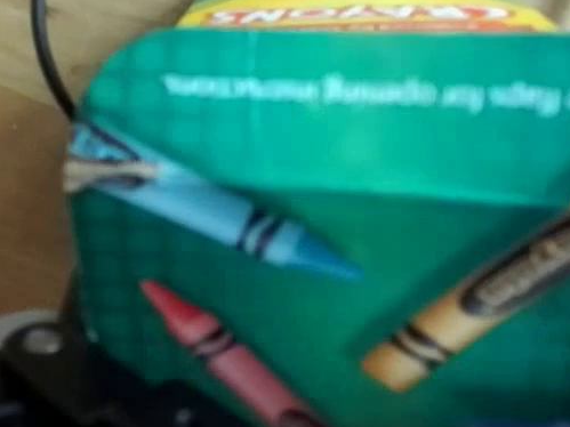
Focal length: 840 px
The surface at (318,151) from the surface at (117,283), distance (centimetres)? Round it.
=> 3 centimetres
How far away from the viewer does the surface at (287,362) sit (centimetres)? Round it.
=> 11 centimetres
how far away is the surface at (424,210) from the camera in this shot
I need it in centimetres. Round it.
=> 10 centimetres
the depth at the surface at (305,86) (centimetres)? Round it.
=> 10 centimetres
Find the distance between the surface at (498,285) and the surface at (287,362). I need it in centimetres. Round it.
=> 3 centimetres
